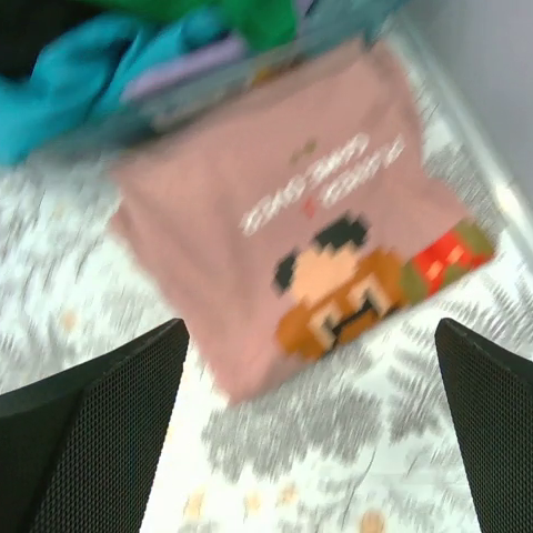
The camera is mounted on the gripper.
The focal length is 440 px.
The remaining forward travel before the fingers are even with the pink cloth at pixel (273, 217) is 165 mm.
Seen from the wrist camera, the pink cloth at pixel (273, 217) is offset from the fingertips by 31 mm to the left.
